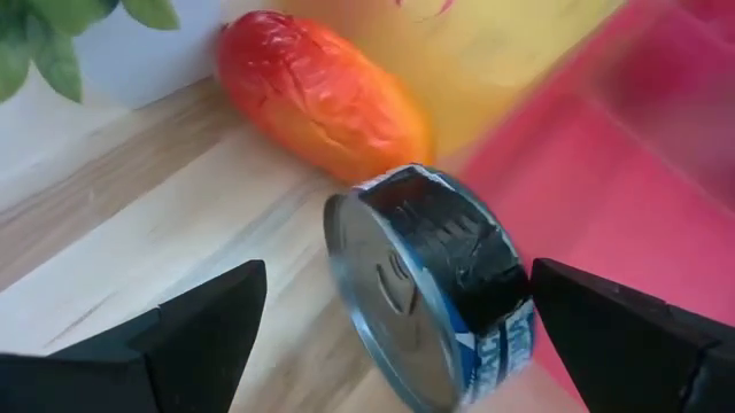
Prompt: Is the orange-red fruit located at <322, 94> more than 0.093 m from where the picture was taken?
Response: Yes.

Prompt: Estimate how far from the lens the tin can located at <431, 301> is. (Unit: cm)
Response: It's 9.6 cm away.

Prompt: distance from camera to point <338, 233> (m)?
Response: Looks like 0.142 m.

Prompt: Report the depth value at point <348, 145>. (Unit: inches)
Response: I'd say 6.3 in.

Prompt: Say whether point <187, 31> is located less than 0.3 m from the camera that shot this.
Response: Yes.

